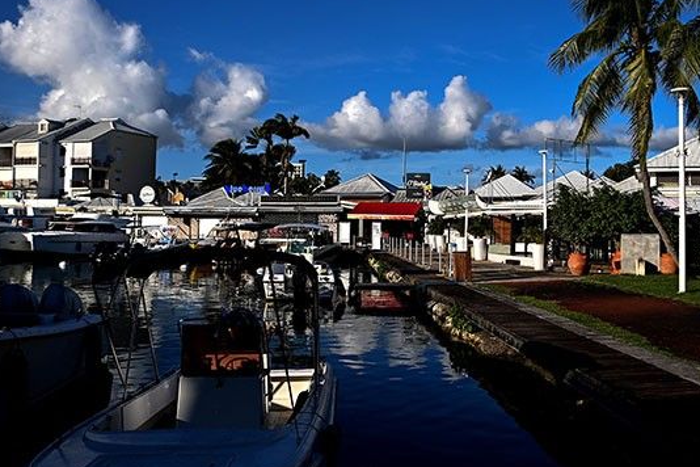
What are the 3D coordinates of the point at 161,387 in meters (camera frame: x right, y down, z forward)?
(-2.62, 2.15, 11.56)

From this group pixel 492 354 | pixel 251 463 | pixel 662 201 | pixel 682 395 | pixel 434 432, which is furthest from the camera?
pixel 662 201

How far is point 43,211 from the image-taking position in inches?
2708

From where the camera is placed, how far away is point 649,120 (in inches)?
1069

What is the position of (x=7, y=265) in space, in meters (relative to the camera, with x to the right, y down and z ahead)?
(-19.25, 1.76, 46.83)

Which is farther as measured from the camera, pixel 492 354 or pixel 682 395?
pixel 492 354

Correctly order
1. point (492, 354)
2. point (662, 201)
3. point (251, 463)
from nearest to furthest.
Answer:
point (251, 463), point (492, 354), point (662, 201)

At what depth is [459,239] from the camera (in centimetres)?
4098

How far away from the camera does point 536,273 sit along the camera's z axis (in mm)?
33717

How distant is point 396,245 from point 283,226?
1700 centimetres

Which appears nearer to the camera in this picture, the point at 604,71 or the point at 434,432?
the point at 434,432

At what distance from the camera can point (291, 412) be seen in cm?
1219

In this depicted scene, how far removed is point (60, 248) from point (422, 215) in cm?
2903

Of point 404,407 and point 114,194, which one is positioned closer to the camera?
point 404,407

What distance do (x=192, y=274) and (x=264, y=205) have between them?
17.8 meters

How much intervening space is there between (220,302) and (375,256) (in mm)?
19503

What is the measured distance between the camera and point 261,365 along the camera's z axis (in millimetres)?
10693

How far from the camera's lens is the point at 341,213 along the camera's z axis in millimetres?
63981

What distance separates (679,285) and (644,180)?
19.2ft

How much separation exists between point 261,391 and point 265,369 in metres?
0.49

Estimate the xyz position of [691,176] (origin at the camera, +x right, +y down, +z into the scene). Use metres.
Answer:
(19.38, -3.21, 44.06)

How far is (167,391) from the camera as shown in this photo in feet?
38.5

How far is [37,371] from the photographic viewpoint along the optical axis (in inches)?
534
